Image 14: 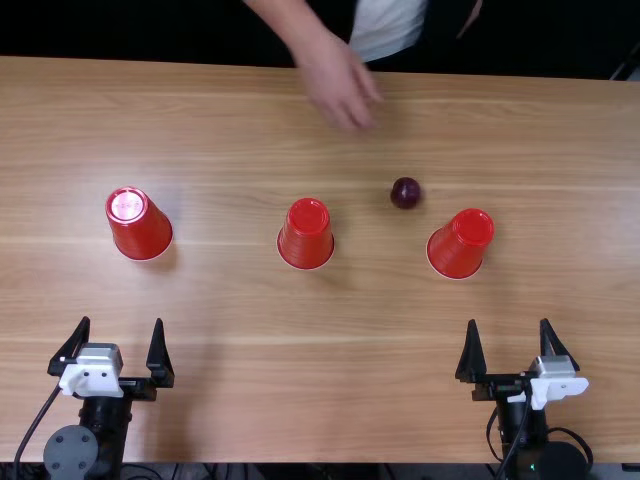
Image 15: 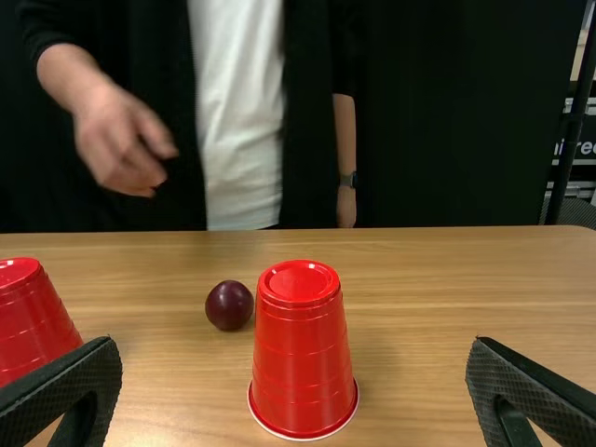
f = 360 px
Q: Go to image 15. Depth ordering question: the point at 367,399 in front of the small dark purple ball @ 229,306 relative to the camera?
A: yes
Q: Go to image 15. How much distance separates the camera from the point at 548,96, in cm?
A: 68.8
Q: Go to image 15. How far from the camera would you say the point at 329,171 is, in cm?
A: 68.7
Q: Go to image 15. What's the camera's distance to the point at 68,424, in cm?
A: 8.1
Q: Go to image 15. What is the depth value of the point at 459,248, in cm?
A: 55.0
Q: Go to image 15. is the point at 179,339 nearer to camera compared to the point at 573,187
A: yes
